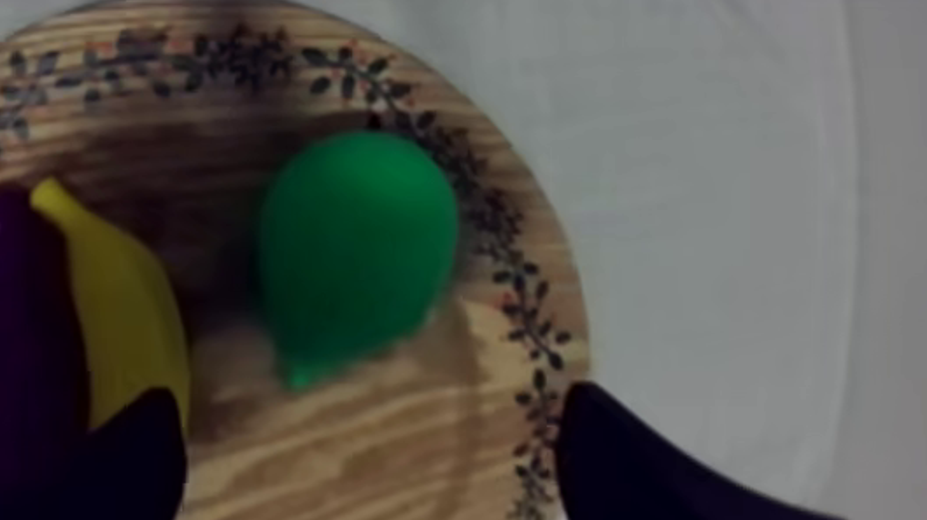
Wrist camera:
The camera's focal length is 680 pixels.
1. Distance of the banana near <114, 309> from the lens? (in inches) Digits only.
7.5
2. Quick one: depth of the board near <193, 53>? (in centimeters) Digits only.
20.1
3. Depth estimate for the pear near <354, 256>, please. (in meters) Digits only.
0.179
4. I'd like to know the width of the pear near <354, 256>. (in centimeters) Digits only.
5.9
